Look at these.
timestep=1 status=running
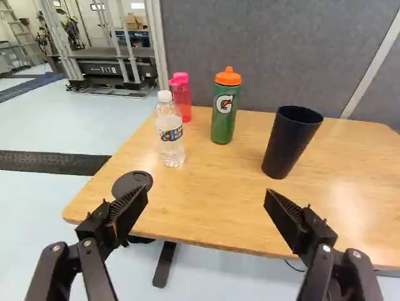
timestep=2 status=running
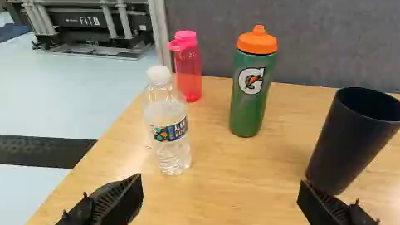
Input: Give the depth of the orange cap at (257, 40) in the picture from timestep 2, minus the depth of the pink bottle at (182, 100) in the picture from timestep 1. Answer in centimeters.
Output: -22.1
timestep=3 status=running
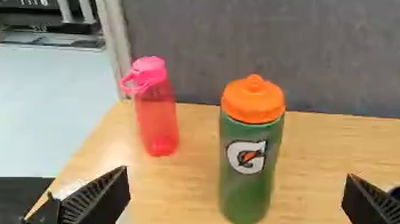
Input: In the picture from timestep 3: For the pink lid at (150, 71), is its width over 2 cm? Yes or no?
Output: Yes.
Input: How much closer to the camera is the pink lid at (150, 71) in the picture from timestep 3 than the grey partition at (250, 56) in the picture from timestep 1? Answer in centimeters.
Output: 19.1
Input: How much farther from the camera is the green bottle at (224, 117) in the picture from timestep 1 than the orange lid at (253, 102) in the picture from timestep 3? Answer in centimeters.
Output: 15.1
